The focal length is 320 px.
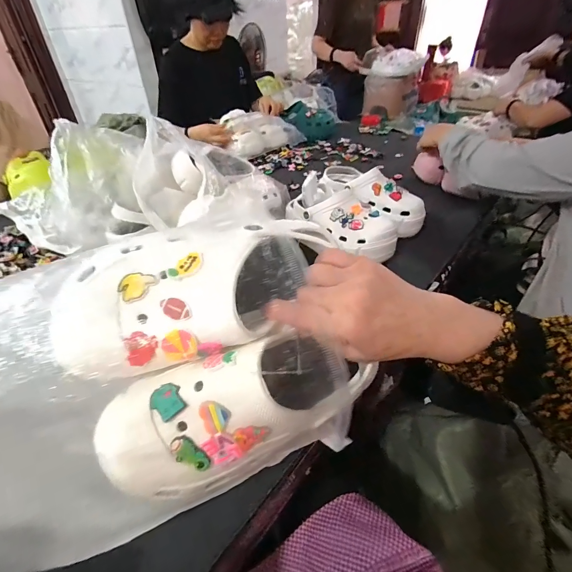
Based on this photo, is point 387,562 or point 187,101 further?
point 187,101

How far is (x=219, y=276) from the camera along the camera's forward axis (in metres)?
0.232

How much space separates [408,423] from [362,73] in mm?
2295

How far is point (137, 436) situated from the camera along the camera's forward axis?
0.231m

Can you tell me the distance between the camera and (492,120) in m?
1.712

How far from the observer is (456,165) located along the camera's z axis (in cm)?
73.1

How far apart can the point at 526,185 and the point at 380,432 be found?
0.666 metres

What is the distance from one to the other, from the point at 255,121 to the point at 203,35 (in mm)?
466

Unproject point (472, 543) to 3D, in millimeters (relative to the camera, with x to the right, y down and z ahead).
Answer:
(414, 573, 708)

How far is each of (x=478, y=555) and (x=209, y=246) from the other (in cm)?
90.4

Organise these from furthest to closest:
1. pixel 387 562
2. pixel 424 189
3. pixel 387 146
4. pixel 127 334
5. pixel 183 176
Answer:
pixel 387 146
pixel 424 189
pixel 183 176
pixel 387 562
pixel 127 334

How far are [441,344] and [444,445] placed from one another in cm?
66.6

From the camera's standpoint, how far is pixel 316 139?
1.397 meters

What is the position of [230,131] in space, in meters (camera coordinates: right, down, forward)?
(-0.212, -0.587, 1.212)

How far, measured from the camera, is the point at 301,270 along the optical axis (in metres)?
0.242

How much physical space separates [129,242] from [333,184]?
53.7cm

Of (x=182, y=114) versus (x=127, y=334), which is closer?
(x=127, y=334)

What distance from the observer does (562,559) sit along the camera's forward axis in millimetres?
630

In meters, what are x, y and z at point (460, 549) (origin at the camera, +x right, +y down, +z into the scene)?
(0.394, 0.594, 0.719)

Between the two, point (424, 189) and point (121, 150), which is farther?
point (424, 189)

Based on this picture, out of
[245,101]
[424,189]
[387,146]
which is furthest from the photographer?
[245,101]

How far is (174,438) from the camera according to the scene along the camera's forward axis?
0.764 feet

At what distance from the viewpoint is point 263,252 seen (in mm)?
247
